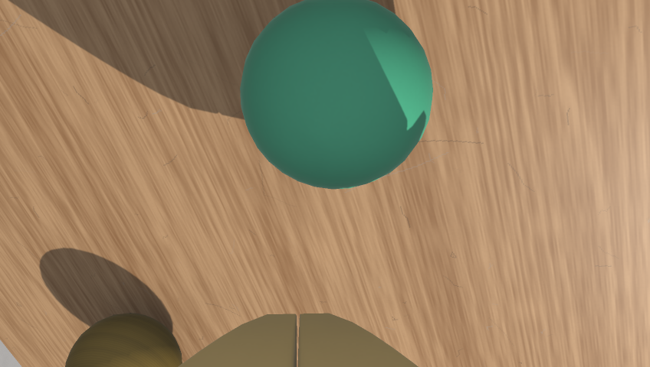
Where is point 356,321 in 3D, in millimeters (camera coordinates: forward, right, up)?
(196, 11, -48)

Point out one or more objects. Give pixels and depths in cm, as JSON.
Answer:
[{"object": "ball", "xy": [337, 91], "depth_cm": 10.7}]

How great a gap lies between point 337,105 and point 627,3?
2.84 inches

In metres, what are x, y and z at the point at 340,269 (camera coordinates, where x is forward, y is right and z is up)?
(0.185, 0.005, -0.028)

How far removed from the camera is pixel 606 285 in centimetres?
16.8

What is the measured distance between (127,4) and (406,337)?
0.136 m

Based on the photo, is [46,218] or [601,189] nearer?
[601,189]

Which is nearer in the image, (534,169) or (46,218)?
(534,169)

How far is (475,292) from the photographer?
179 millimetres

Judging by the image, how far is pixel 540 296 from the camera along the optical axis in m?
0.175

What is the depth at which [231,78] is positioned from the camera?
156 millimetres

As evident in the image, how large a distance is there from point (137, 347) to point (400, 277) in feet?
0.298

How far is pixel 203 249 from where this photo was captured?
19.2 centimetres

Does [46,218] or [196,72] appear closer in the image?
[196,72]

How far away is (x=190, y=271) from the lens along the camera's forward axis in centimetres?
19.9

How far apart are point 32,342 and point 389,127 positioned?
0.203 metres

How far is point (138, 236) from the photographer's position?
0.195 meters

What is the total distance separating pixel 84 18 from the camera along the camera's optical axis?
15.4cm
